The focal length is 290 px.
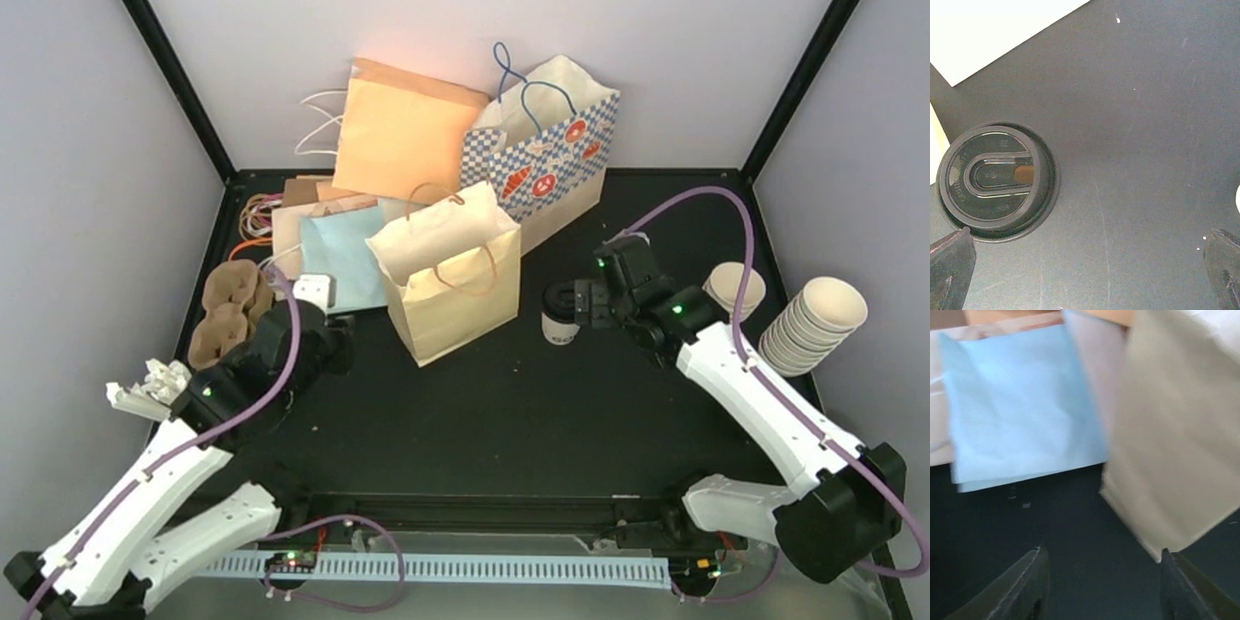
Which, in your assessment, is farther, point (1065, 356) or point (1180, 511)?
point (1065, 356)

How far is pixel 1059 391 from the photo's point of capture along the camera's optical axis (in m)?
0.386

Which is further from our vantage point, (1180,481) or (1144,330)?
(1180,481)

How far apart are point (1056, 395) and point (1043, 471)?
10.7cm

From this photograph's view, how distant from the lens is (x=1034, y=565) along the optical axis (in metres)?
0.087

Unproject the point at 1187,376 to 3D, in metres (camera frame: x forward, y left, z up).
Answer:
(0.141, -0.051, 0.044)

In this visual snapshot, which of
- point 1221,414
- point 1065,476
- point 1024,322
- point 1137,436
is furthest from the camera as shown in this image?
point 1024,322

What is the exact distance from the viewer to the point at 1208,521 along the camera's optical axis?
192 mm

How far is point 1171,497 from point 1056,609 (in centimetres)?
17.7

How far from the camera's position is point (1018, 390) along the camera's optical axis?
14.98 inches

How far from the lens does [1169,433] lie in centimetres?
17.9

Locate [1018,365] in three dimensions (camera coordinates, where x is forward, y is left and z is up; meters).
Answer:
(0.392, 0.088, 0.133)

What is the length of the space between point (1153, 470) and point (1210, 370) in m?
0.104

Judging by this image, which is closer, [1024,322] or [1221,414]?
[1221,414]

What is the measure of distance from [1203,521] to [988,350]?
349mm

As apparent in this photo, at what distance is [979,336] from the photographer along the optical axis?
1.402 feet

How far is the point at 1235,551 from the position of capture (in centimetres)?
33.3

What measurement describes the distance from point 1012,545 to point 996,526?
30 millimetres

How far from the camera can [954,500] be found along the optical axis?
354mm

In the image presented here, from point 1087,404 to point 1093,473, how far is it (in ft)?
0.304

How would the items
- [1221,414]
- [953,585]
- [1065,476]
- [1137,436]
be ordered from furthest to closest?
[1065,476] → [953,585] → [1137,436] → [1221,414]

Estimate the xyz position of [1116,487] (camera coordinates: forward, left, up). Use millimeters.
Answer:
(305, -33, -24)

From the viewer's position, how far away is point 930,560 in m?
0.321
